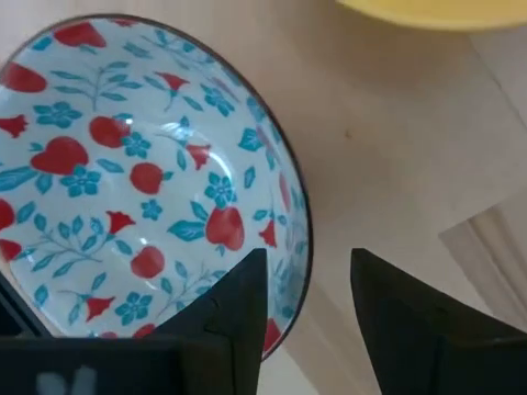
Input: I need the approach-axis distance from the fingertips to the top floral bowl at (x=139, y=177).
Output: 5.3 centimetres
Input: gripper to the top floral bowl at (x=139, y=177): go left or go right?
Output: left
